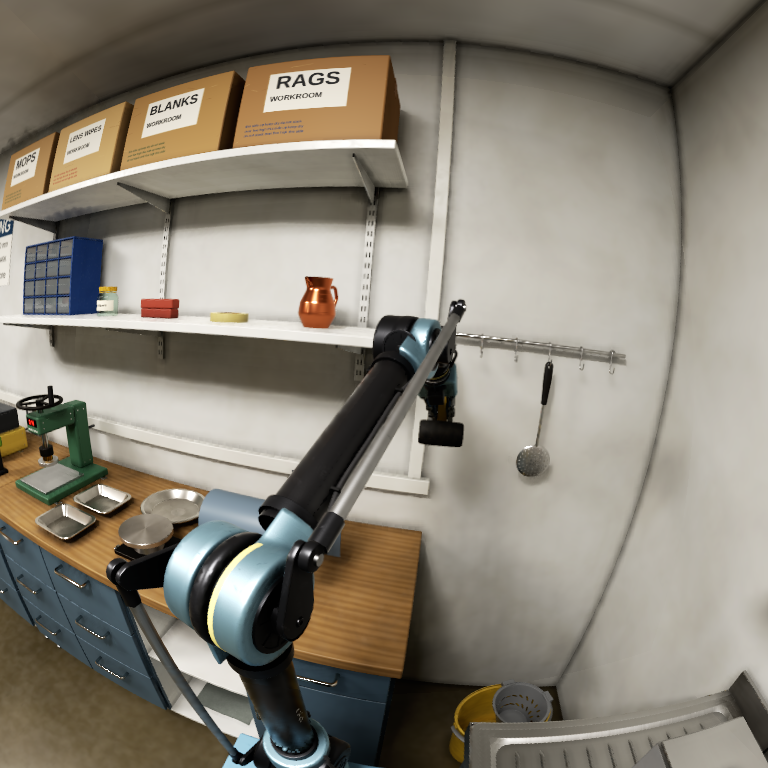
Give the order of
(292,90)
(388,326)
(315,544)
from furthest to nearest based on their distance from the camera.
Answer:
1. (292,90)
2. (388,326)
3. (315,544)

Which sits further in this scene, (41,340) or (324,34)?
(41,340)

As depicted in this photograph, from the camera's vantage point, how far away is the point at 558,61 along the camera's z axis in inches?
35.49

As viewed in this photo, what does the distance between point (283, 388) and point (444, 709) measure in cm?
147.9

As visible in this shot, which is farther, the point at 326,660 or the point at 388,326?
the point at 326,660

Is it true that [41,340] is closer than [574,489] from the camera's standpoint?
No

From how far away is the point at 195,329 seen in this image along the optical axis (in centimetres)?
90.5

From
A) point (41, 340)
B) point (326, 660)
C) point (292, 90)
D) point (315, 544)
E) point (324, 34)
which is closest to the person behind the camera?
point (315, 544)

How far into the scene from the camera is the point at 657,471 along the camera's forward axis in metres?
1.044

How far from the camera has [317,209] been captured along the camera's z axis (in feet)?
3.670

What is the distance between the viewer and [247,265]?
3.882 ft

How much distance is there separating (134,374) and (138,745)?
58.65 inches

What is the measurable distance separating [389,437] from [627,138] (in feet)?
4.151

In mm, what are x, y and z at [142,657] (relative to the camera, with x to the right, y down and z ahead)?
(-777, 880, 884)

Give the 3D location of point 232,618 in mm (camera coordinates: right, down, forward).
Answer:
(-115, 178, 247)

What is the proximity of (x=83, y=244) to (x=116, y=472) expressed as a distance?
0.928 m

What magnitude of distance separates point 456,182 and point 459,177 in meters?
0.019

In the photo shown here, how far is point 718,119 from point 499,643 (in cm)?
198.5

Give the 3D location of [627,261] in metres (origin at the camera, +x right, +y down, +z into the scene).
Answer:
(0.743, -0.374, 1.006)

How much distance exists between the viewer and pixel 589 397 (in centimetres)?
110.1

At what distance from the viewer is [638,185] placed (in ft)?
3.116

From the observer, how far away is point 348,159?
33.24 inches

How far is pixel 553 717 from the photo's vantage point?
1.156 metres
